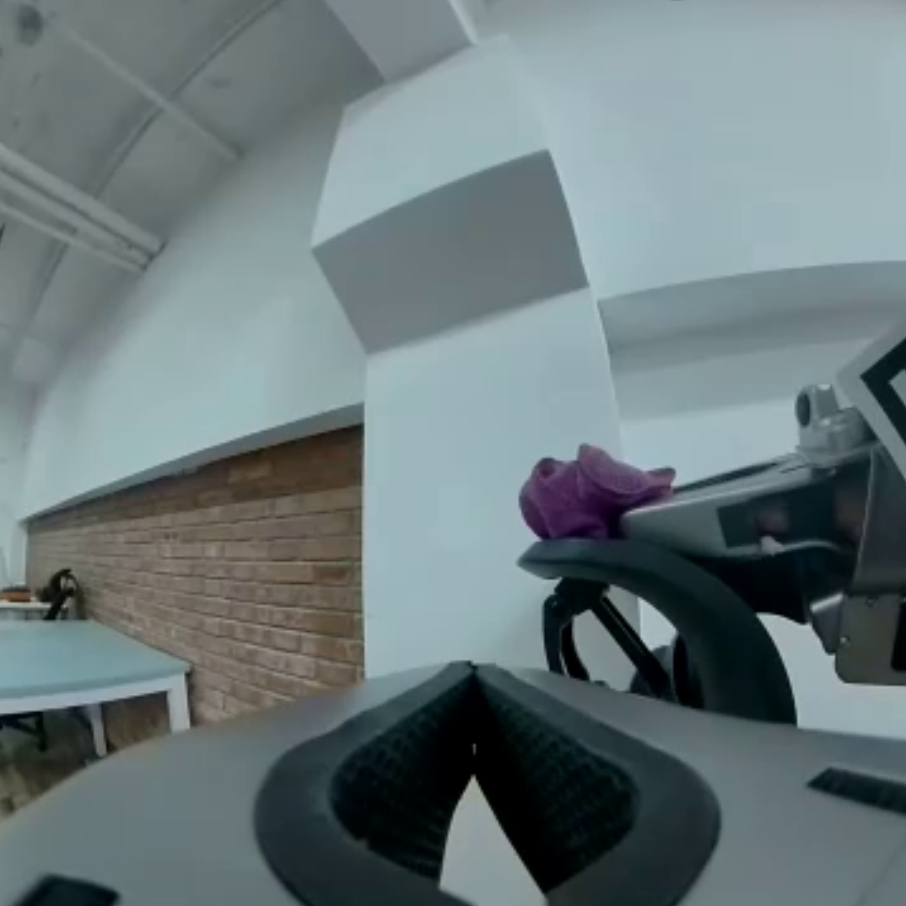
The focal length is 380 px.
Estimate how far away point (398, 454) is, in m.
0.595
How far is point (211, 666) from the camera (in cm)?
100.9
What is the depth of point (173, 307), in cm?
129.6
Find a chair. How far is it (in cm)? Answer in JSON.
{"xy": [679, 606], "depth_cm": 14.1}
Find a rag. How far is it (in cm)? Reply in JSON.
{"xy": [590, 487], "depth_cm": 18.2}
